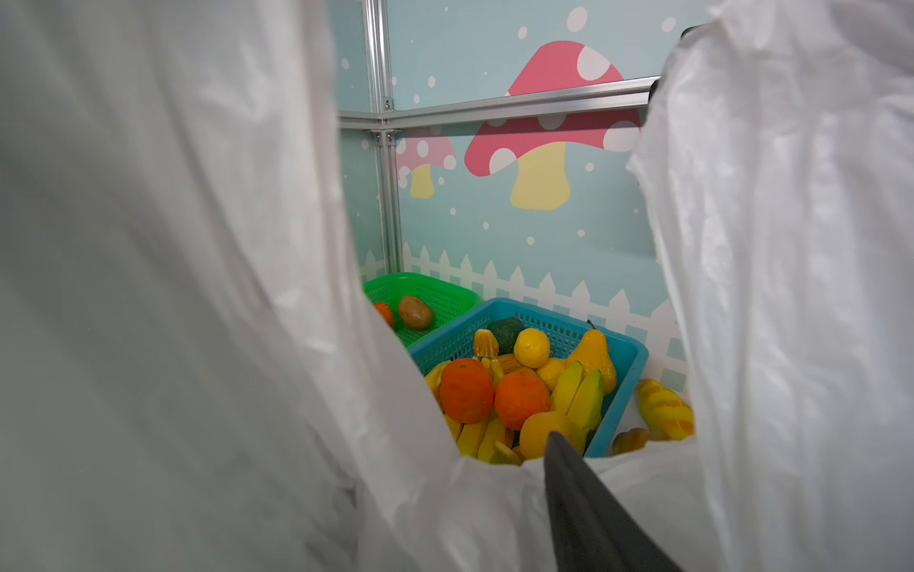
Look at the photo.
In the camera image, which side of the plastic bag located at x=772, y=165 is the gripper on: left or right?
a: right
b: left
b
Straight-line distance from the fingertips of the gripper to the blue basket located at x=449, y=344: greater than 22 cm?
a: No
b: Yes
b
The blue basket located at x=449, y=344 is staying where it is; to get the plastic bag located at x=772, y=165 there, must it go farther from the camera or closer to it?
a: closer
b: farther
b
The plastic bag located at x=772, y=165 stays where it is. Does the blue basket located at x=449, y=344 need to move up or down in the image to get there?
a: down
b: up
b
